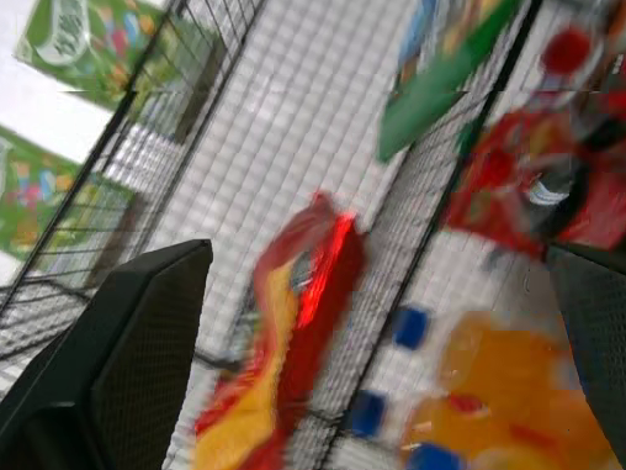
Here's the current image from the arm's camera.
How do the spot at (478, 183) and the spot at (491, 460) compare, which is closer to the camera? The spot at (491, 460)
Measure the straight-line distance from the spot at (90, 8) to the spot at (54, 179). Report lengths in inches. About 4.9 inches
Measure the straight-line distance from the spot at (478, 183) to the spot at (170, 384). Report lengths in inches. About 11.9 inches
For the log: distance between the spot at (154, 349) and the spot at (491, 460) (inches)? About 7.8 inches
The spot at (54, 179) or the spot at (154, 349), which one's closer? The spot at (154, 349)
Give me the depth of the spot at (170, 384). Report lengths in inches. About 3.2 inches
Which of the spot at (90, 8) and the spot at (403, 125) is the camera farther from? The spot at (90, 8)
